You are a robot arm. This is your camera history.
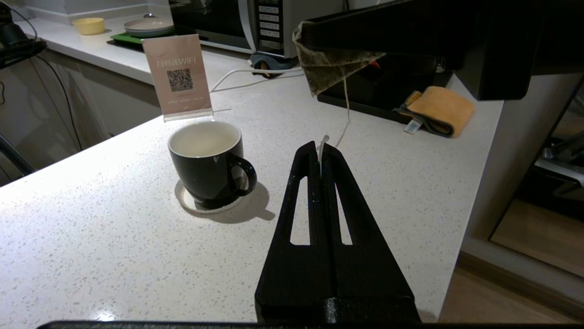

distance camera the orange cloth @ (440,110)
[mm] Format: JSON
{"value_mm": 570}

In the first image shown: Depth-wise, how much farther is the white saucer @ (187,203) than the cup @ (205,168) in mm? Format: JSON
{"value_mm": 64}

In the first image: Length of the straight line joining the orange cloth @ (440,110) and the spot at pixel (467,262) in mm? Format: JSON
{"value_mm": 966}

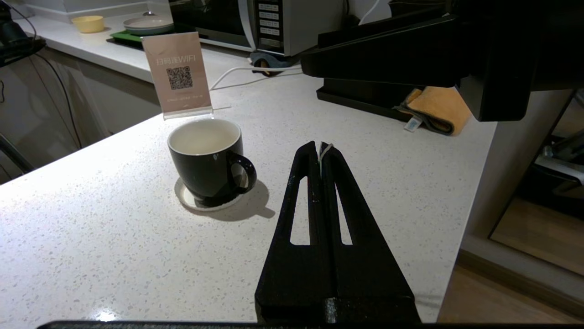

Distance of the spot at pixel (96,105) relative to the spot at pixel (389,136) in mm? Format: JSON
{"value_mm": 1256}

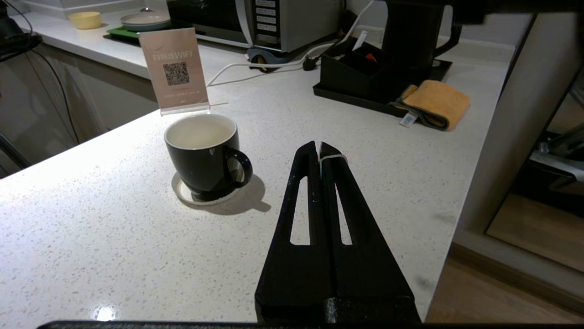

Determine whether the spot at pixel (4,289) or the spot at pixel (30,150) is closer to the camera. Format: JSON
{"value": "spot at pixel (4,289)"}

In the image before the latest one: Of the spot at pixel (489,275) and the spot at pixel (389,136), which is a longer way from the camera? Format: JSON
{"value": "spot at pixel (489,275)"}

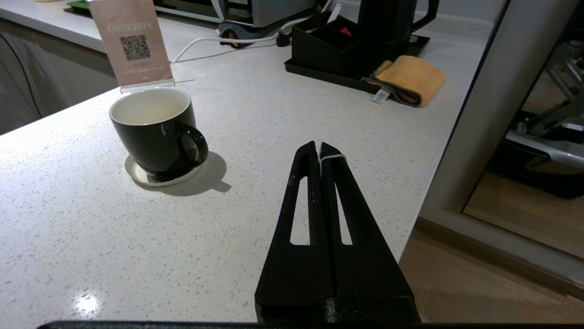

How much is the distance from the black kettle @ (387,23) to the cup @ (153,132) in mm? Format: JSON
{"value_mm": 583}

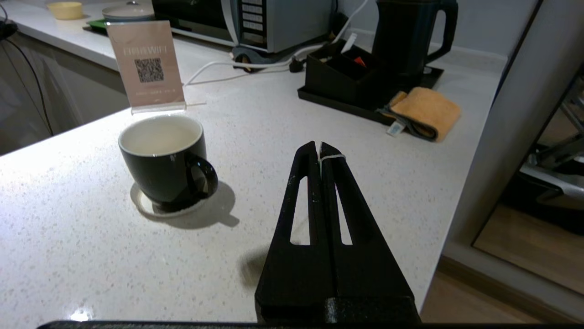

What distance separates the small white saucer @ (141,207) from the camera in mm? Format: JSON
{"value_mm": 372}

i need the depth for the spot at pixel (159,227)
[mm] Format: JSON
{"value_mm": 352}

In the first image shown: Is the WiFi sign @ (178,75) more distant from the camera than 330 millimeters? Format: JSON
{"value": true}

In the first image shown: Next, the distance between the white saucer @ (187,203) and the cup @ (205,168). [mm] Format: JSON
{"value_mm": 92}

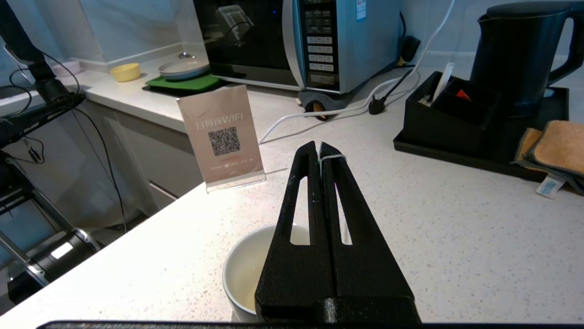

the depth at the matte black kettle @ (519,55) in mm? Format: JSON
{"value_mm": 507}

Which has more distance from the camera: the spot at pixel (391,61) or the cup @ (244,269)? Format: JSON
{"value": "spot at pixel (391,61)"}

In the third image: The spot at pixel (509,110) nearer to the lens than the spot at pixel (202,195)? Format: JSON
{"value": false}

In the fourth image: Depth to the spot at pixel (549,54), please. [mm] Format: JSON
{"value_mm": 756}

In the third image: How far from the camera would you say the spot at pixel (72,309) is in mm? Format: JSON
{"value_mm": 294}

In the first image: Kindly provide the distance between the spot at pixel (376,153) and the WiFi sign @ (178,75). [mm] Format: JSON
{"value_mm": 403}

